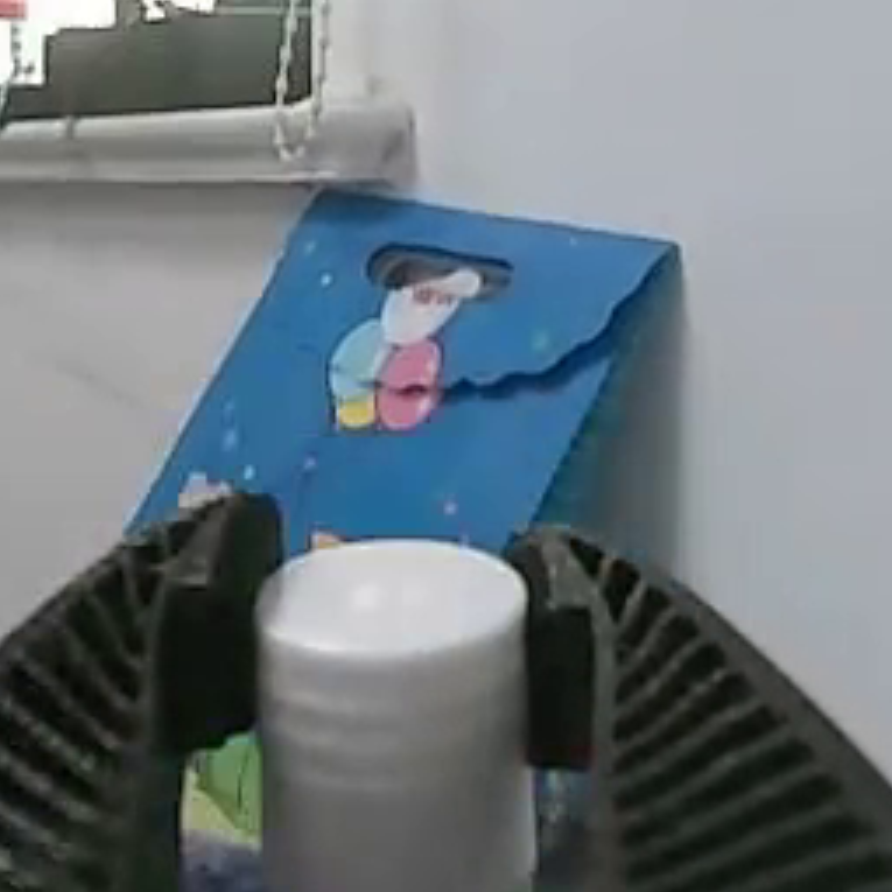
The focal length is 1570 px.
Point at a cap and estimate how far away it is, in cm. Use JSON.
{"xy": [393, 641], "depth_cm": 11.2}
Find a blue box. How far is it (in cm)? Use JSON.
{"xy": [428, 386], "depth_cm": 56.3}
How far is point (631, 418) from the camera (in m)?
0.563
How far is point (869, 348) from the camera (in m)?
0.497
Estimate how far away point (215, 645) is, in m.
0.112
